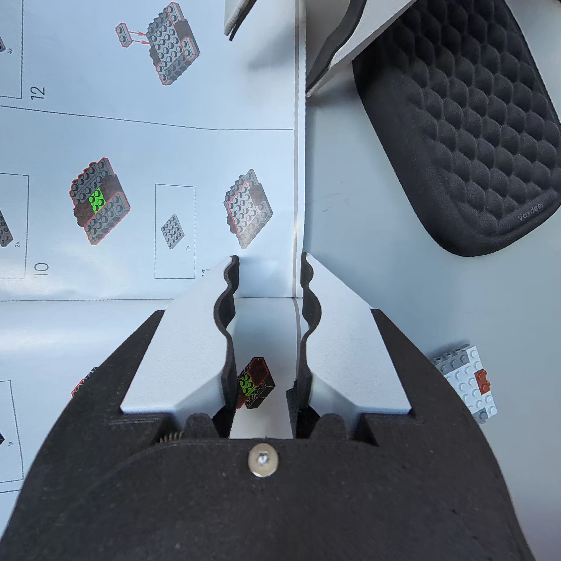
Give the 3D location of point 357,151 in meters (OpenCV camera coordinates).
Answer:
(0.052, -0.087, 0.176)

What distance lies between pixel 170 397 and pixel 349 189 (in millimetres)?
160

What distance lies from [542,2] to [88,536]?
0.399 m

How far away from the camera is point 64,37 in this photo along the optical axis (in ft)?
0.445

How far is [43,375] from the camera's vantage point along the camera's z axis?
127 mm

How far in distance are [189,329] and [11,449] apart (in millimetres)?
133

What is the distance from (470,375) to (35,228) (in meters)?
0.271

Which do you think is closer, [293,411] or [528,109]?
[293,411]

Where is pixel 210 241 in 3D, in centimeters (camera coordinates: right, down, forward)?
(-4.2, -2.3, 15.1)

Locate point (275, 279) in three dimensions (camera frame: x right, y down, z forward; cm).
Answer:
(-0.4, -0.1, 15.9)

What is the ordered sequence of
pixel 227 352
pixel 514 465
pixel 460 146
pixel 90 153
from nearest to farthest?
pixel 227 352 → pixel 90 153 → pixel 460 146 → pixel 514 465

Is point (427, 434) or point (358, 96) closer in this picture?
point (427, 434)

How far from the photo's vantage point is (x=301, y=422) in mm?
159

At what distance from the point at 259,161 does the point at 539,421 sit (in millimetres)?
284

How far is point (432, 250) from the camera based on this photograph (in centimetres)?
18.8

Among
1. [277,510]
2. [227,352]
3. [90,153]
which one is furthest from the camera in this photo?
[90,153]

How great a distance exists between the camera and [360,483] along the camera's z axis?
0.047 meters

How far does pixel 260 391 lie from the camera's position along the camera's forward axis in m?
0.155

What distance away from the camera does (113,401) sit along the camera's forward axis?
6.3cm

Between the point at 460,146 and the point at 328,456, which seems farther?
the point at 460,146

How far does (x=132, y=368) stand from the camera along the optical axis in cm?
7.1

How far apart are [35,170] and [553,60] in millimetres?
379

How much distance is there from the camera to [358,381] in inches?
2.75
